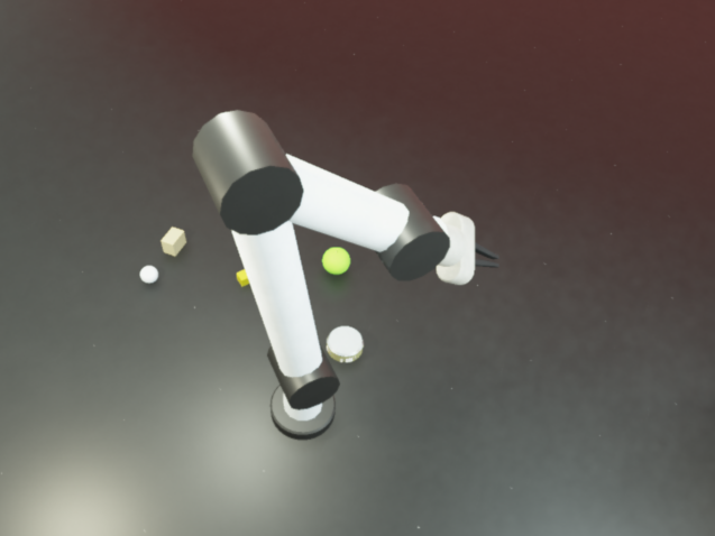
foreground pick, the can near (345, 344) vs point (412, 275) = Point (412, 275).
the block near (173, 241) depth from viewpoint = 1.54m.
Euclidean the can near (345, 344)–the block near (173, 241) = 0.54m.
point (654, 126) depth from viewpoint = 2.10m.
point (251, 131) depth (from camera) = 0.71m.
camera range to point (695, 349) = 1.49m.
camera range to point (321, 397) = 1.15m.
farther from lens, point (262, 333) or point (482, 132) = Point (482, 132).
